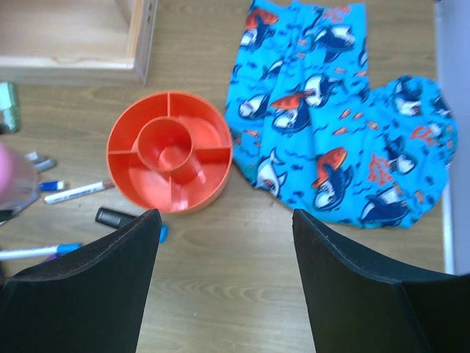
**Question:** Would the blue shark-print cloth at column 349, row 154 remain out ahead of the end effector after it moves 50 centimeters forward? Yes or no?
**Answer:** no

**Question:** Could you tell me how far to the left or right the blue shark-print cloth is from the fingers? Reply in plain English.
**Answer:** 15.8 centimeters right to line up with the blue shark-print cloth.

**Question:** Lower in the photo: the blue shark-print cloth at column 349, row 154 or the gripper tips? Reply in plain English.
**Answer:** The gripper tips are lower in the photo.

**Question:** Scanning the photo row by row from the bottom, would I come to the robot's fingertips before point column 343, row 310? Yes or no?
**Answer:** No.

